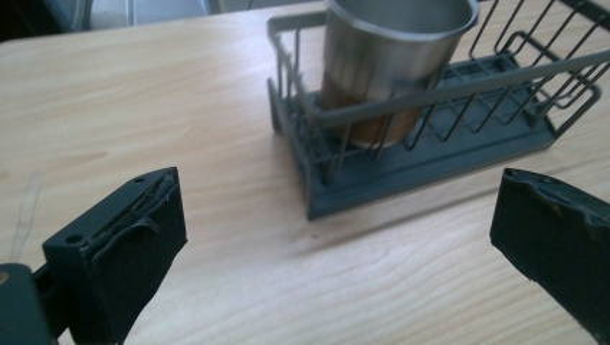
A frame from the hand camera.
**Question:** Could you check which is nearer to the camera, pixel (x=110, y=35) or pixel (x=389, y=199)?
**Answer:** Pixel (x=389, y=199)

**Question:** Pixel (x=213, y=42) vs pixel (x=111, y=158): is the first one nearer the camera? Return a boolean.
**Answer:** False

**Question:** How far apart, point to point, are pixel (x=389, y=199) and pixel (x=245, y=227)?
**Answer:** 0.112 m

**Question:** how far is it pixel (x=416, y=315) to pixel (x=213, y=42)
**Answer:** 0.339 m

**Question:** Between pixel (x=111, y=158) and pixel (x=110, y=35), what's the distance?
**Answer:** 0.193 m

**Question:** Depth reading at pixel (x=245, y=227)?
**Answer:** 0.228 m

